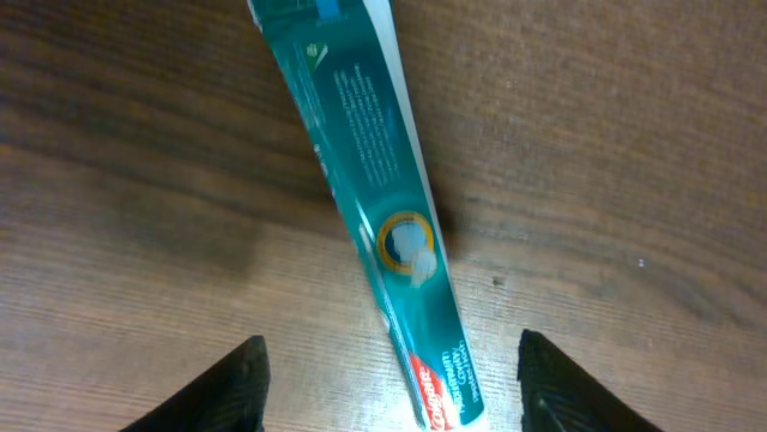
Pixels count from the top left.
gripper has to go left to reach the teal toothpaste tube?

Yes.

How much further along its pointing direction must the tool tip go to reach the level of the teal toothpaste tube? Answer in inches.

Roughly 1.0 inches.

